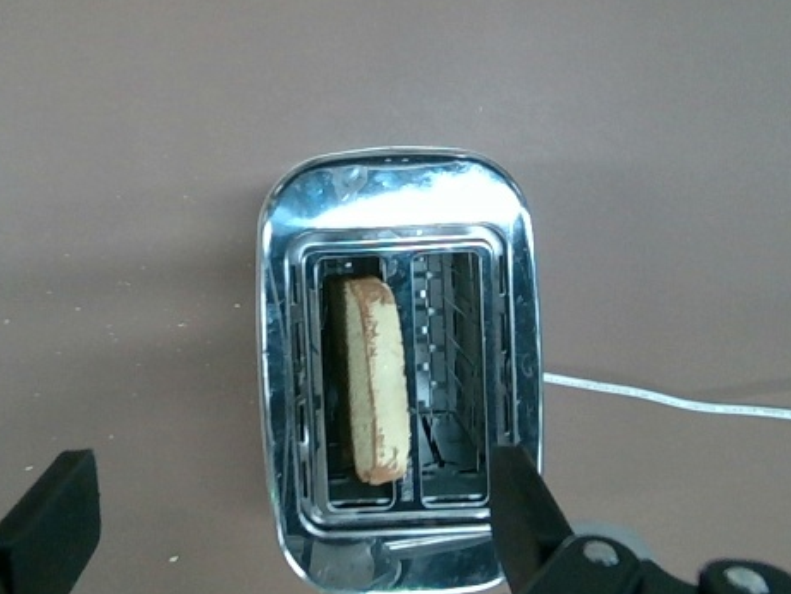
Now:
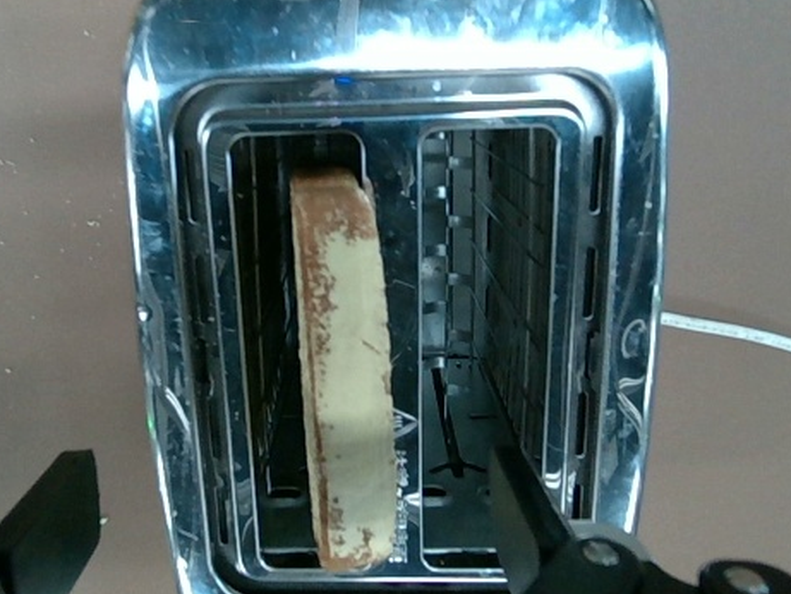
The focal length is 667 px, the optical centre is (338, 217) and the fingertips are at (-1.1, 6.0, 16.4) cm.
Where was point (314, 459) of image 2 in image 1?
[368, 411]
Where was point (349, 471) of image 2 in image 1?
[387, 413]
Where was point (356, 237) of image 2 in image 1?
[385, 303]
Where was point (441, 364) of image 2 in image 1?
[428, 416]
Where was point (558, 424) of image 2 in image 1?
[494, 412]
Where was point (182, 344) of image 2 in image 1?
[288, 370]
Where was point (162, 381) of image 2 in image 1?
[274, 393]
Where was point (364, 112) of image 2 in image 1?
[383, 245]
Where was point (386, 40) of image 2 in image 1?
[394, 210]
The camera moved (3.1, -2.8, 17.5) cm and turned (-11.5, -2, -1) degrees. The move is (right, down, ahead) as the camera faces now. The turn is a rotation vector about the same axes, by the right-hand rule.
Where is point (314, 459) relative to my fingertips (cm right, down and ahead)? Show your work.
Same point in image 1: (368, 411)
Lens distortion: small
Without the rotation = (368, 411) rotated by (11.5, 2, 1) degrees = (388, 273)
Shift in y = 273 - 459 = -186 px
Pixels from centre = 273 - 217 = 56 px
Depth = (focal length × move down - pixels from centre × move ahead) / shift = (667 × (-2.8) - 56 × 17.5) / (-186) = (-1867.6 - 980) / (-186) = -2847.6 / (-186) = 15.3 cm
Right of the camera = (x - centre x) × depth / focal length = (314 - 338) × 15.3 / 667 = -0.6 cm
Down from the camera = (y - centre y) × depth / focal length = (459 - 217) × 15.3 / 667 = 5.6 cm
Offset = (right, down, depth) - fingertips = (-0.6, 5.6, 15.3) - (-1.1, 6.0, 16.4) = (0.5, -0.4, -1.1) cm
Is that point where the fingertips would close? yes
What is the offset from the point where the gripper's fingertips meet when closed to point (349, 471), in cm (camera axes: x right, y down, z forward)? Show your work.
Same point in image 1: (387, 413)
Lens distortion: small
Without the rotation = (387, 413) rotated by (11.5, 2, 1) degrees = (406, 275)
Shift in y = 275 - 471 = -196 px
Pixels from centre = 275 - 217 = 58 px
Depth = (focal length × move down - pixels from centre × move ahead) / shift = (667 × (-2.8) - 58 × 17.5) / (-196) = (-1867.6 - 1015) / (-196) = -2882.6 / (-196) = 14.7 cm
Right of the camera = (x - centre x) × depth / focal length = (349 - 338) × 14.7 / 667 = 0.2 cm
Down from the camera = (y - centre y) × depth / focal length = (471 - 217) × 14.7 / 667 = 5.6 cm
Offset = (right, down, depth) - fingertips = (0.2, 5.6, 14.7) - (-1.1, 6.0, 16.4) = (1.3, -0.4, -1.7) cm
Is that point where the fingertips would close? yes
